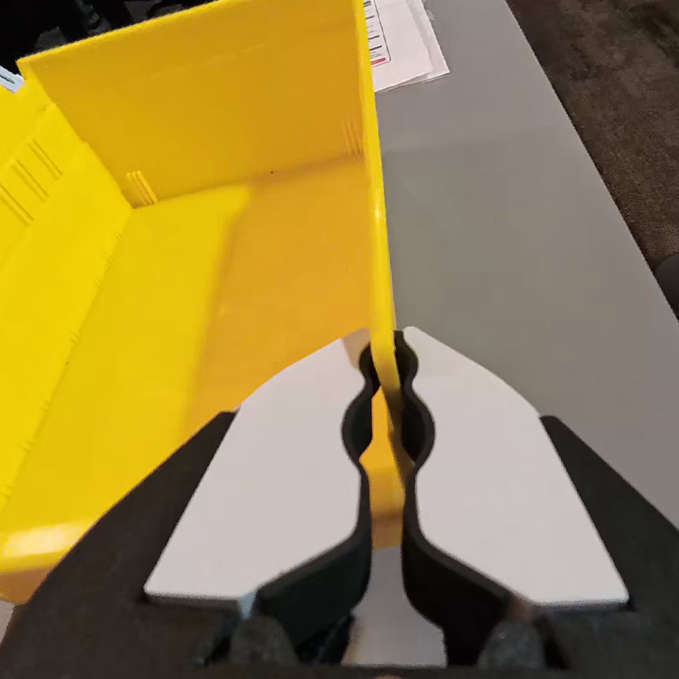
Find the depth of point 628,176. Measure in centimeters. roughly 134.2 centimeters
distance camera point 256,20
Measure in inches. roughly 11.9 inches
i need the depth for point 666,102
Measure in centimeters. roughly 151.2 centimeters
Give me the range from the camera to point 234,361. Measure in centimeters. roughly 25.7 centimeters
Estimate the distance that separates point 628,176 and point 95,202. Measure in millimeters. roughly 1430 millimeters
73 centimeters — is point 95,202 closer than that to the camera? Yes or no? yes
